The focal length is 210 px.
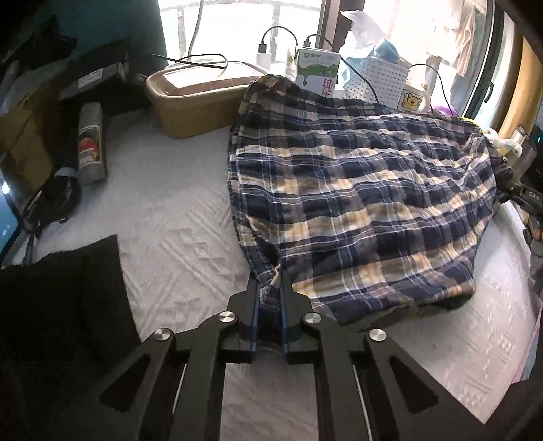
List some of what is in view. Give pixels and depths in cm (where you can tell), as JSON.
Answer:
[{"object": "white quilted mattress", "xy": [170, 221], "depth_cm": 14.8}, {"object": "brown lidded box", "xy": [200, 98], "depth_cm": 17.8}, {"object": "mug", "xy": [414, 98], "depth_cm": 29.3}, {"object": "milk carton", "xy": [317, 73], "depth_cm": 21.8}, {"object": "white perforated basket", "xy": [380, 78], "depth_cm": 25.3}, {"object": "spray can", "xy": [90, 142]}]

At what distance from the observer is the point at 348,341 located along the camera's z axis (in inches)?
2.55

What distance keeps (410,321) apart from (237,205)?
15.7 centimetres

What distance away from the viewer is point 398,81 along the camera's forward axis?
257 millimetres

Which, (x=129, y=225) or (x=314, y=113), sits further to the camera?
(x=314, y=113)

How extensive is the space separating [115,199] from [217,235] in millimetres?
112

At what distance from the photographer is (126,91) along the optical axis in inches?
6.69

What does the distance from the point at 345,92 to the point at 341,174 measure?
263 millimetres

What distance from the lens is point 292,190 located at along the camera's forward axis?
169 millimetres

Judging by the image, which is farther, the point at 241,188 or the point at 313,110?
the point at 313,110

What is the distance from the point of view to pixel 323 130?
0.23 meters

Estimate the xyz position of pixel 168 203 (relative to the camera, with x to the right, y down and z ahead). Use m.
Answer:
(-0.084, -0.017, 0.157)

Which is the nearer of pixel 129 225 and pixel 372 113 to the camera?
pixel 129 225

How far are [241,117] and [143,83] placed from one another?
0.486ft

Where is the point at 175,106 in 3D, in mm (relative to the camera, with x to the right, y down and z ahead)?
(-95, -120, 172)

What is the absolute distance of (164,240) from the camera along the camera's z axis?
0.14 metres

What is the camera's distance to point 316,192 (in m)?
0.17

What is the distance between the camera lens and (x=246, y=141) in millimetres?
203
